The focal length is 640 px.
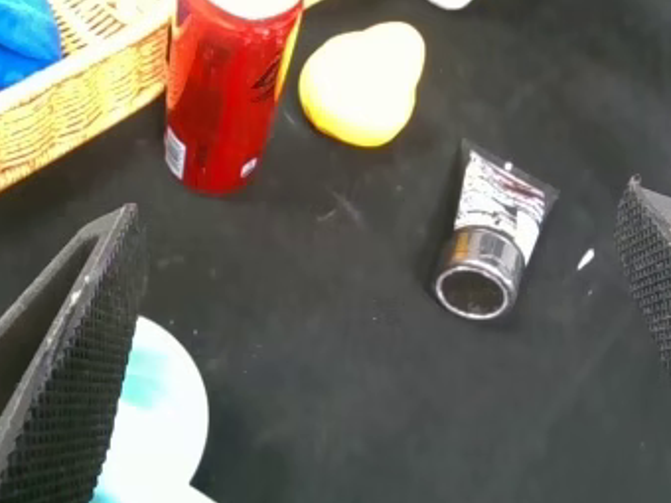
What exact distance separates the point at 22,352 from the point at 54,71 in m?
0.26

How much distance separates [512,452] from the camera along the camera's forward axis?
1.159 feet

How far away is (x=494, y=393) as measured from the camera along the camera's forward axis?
14.41 inches

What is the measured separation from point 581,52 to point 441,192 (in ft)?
0.70

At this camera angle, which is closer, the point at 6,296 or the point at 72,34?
the point at 6,296

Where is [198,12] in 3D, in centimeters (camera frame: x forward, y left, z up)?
(26.5, 5.8, 10.0)

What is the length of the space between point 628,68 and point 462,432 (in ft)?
1.18

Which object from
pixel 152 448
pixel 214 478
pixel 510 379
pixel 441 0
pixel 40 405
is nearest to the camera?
pixel 40 405

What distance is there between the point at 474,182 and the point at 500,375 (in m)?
0.12

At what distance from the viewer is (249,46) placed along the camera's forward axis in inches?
10.76

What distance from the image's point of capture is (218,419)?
317mm

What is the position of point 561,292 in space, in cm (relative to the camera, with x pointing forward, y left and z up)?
(41.2, -14.5, -2.7)

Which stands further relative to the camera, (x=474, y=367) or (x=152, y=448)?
(x=474, y=367)

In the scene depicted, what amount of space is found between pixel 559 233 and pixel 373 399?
0.18 m

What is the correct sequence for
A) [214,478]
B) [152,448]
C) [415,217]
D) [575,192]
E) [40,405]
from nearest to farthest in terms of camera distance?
1. [40,405]
2. [152,448]
3. [214,478]
4. [415,217]
5. [575,192]

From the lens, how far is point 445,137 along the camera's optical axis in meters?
0.45

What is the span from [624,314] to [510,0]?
280 mm

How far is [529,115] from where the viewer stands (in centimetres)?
47.8

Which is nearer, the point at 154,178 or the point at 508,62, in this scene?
the point at 154,178

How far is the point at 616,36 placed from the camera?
0.55 metres

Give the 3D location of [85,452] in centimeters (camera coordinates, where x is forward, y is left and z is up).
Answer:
(9.0, 3.5, -2.8)

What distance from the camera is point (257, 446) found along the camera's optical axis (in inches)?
12.44

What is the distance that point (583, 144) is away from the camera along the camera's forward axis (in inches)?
18.85
